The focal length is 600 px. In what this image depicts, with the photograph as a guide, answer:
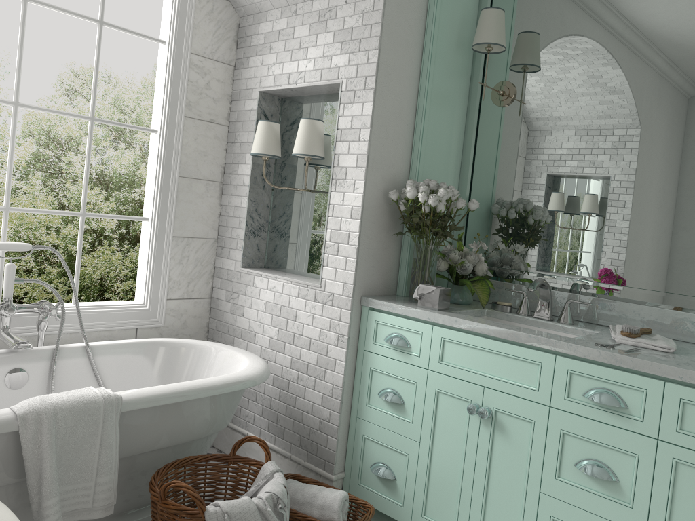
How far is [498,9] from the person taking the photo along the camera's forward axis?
3.21m

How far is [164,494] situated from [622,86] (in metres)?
2.75

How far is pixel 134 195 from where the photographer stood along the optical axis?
29.1 feet

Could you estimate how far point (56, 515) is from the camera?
6.65 feet

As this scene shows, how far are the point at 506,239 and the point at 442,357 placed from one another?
0.92 metres

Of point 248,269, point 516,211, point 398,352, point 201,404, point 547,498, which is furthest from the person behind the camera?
point 248,269

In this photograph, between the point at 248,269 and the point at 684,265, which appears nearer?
the point at 684,265

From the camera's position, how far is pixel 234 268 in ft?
12.3

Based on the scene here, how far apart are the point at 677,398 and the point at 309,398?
180 centimetres

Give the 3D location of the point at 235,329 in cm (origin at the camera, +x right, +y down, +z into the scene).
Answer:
(-69, 58, 371)

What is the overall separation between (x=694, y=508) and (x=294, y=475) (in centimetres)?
172

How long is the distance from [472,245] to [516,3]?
1.42 m

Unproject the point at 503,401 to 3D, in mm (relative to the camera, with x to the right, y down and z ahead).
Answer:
(667, 709, 2565)

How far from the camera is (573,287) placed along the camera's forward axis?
3095mm

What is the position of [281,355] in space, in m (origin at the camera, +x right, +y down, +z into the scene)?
(-0.38, 0.68, 3.42)

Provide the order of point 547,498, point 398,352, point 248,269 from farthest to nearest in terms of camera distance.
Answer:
1. point 248,269
2. point 398,352
3. point 547,498

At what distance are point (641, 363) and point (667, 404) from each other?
0.52 feet

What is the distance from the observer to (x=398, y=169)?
3.25 m

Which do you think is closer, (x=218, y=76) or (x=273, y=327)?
(x=273, y=327)

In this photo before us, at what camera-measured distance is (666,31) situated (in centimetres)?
287

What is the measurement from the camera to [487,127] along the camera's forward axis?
350cm

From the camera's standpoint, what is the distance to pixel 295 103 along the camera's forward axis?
3.72m

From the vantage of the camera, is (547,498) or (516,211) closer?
(547,498)
